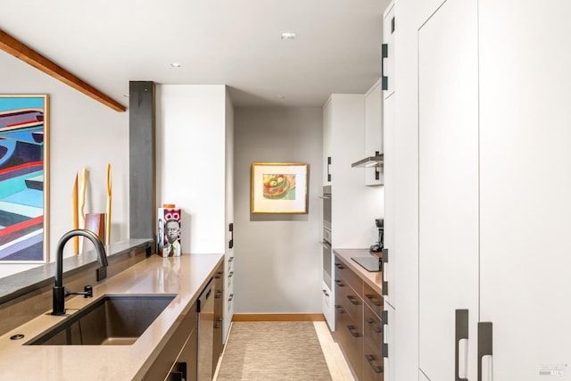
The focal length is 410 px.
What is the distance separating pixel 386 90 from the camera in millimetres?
2020

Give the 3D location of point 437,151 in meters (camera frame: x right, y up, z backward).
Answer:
(0.44, 0.11, -1.16)

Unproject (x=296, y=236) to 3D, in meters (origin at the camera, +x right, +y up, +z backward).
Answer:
(0.13, -0.53, -4.72)

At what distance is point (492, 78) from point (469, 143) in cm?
16

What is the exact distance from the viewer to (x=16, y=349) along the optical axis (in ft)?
4.56

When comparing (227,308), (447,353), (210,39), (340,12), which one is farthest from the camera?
(227,308)

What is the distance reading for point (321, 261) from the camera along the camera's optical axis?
15.4 feet

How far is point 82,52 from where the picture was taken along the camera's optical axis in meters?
2.84

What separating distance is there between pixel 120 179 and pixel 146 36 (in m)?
2.57

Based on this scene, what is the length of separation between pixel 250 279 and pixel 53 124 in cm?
286

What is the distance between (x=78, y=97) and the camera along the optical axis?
4.65m

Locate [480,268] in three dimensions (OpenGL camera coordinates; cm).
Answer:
(44, -18, -92)

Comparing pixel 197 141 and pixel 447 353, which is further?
pixel 197 141

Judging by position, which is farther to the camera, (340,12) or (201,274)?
(201,274)

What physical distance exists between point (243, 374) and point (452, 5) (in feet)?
10.2

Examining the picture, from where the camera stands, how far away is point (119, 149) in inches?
187

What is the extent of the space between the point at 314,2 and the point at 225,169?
1.91 metres

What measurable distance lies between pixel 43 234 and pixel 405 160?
4.47 m

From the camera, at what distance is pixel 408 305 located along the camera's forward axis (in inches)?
54.7

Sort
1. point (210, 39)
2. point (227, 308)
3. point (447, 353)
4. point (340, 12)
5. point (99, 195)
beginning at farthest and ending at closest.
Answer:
point (99, 195), point (227, 308), point (210, 39), point (340, 12), point (447, 353)

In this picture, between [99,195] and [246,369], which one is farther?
[99,195]

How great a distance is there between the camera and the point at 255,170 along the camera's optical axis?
4.69m

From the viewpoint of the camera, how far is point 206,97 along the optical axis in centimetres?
366
